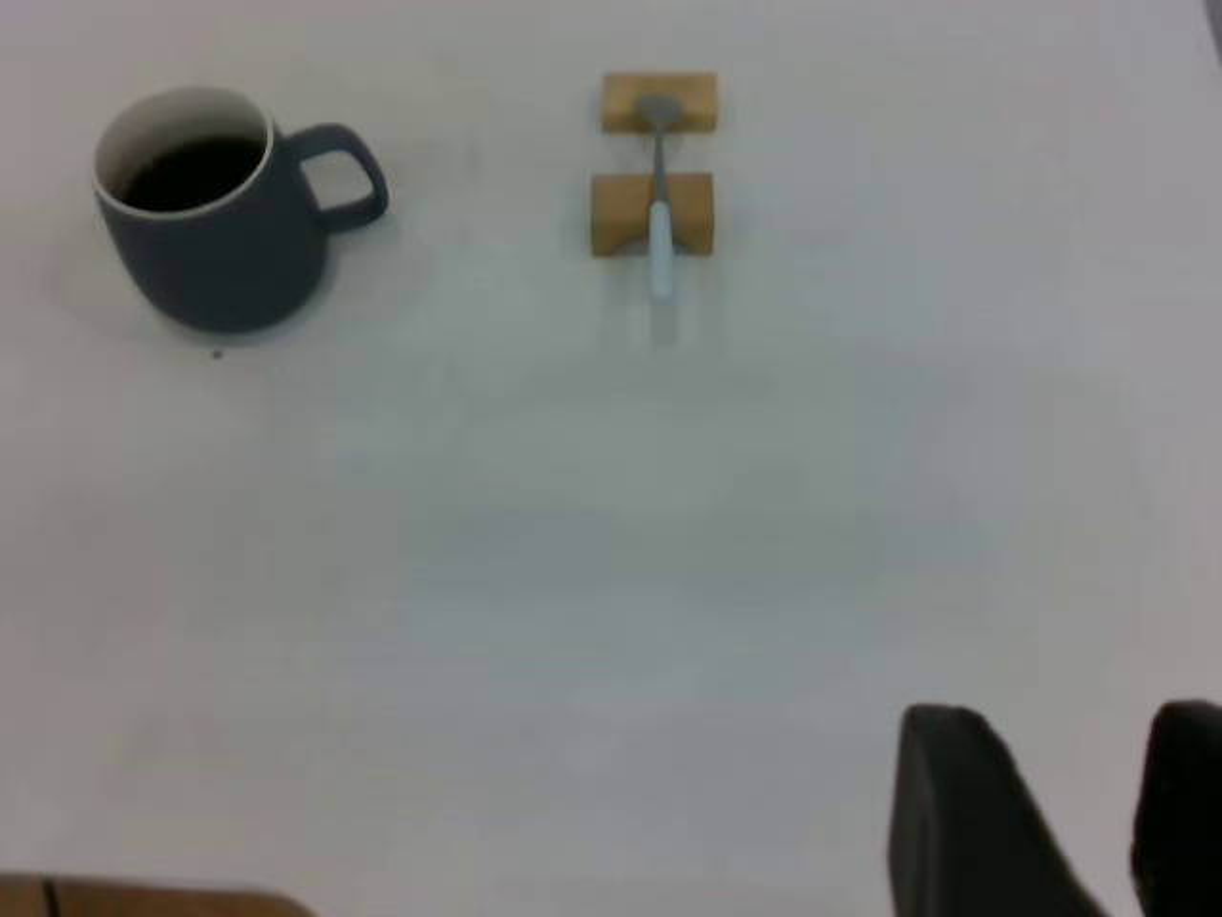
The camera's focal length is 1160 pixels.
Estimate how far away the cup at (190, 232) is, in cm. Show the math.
Real span ≈ 10.0 cm
Endpoints: (141, 290), (280, 129)
Span in the image = sqrt((280 - 141)^2 + (290 - 129)^2) = 213 px
Depth = focal length * real span / span in the image = 1160 * 10.0 / 213 = 54.5 cm
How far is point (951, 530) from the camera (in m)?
0.515
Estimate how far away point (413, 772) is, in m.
0.467
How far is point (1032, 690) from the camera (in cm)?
48.0
